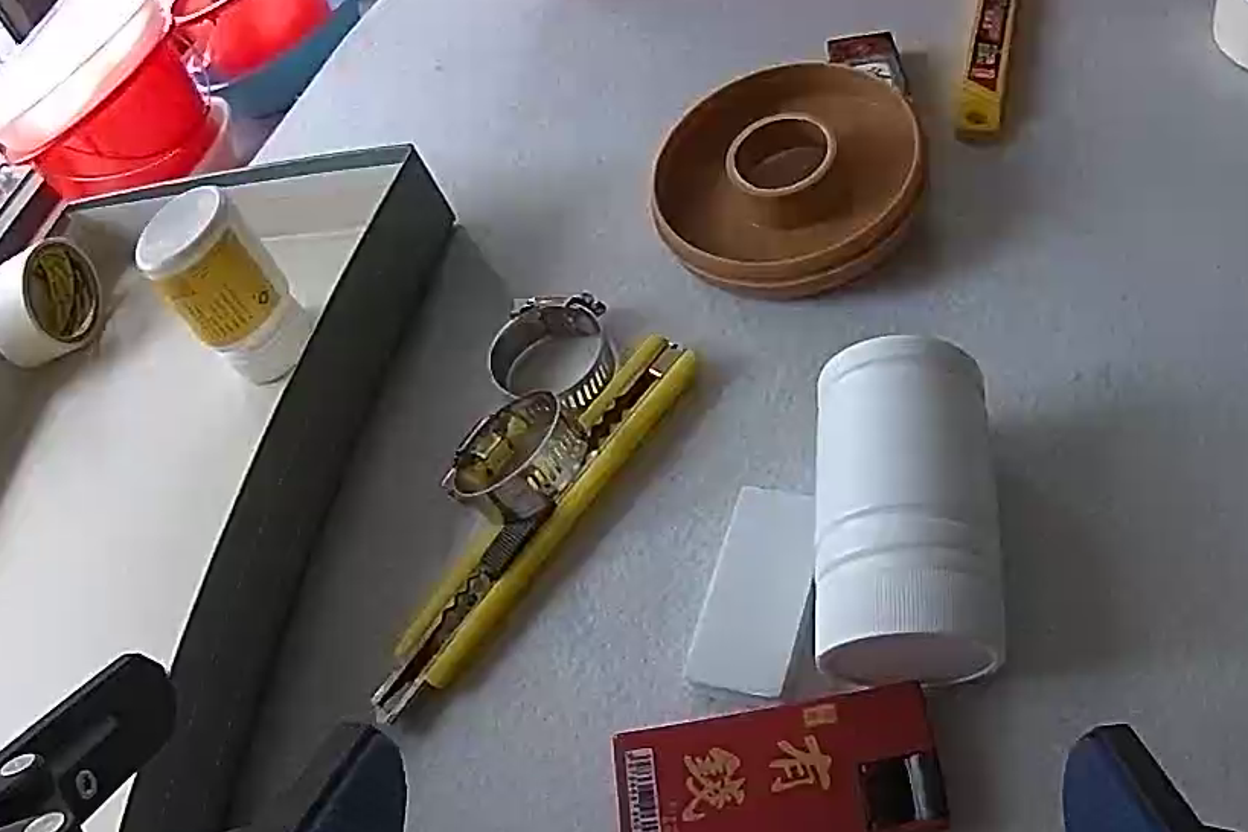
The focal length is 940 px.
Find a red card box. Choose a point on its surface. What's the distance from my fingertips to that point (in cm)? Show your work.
Where the fingertips would meet: at (741, 738), depth ≈ 12.9 cm
Red card box: at (780, 779), depth ≈ 18.6 cm
Forward = object depth - fingertip depth = 18.6 - 12.9 = 5.7 cm
Right of the fingertips ≈ 0.9 cm
Down from the fingertips ≈ 2.5 cm
Distance = √(forward² + right² + down²) = √(5.7² + 0.9² + 2.5²) = 6.3 cm
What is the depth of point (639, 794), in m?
0.190
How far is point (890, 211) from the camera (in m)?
0.243
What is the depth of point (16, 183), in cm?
123.2
